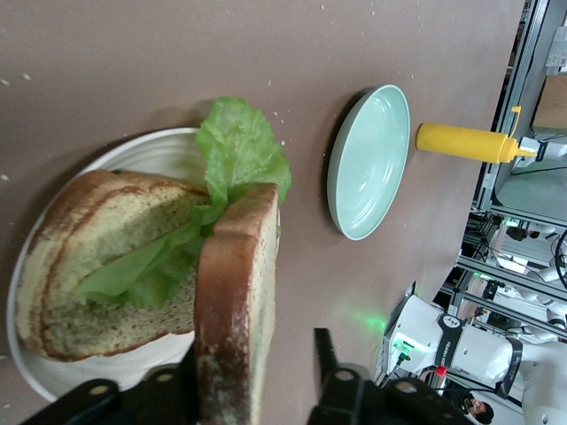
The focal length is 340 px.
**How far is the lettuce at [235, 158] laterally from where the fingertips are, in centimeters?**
Left 2.3 centimeters

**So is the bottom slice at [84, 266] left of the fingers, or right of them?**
Left

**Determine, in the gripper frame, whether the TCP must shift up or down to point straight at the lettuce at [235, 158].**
Up

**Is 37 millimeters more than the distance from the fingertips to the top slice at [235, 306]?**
No

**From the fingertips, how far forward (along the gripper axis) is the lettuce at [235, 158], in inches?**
~2.6 inches

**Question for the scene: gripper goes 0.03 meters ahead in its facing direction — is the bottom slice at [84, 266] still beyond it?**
No

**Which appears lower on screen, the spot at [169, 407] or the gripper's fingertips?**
The spot at [169, 407]

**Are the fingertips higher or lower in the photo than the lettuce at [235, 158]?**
Lower

